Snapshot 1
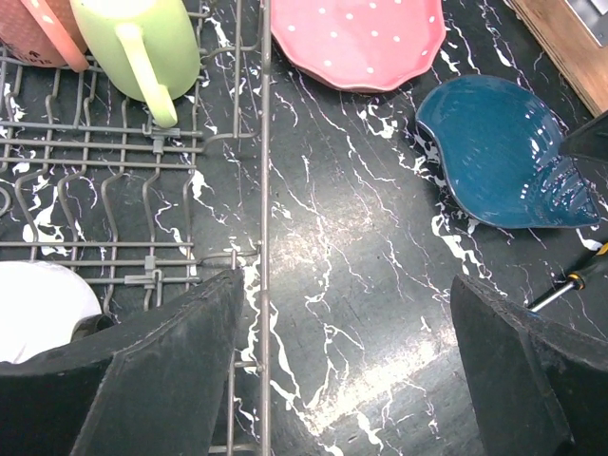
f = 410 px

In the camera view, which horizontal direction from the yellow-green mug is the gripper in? right
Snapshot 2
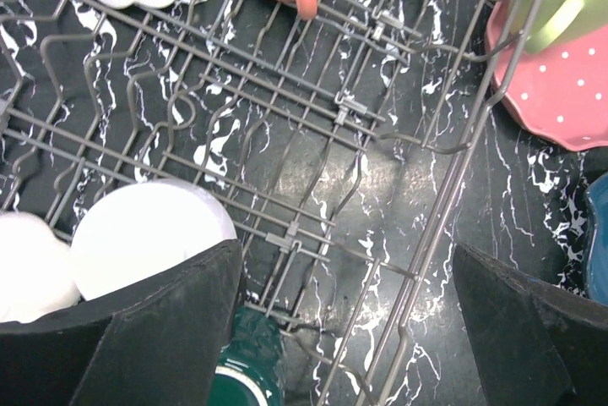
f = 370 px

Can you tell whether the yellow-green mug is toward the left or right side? right
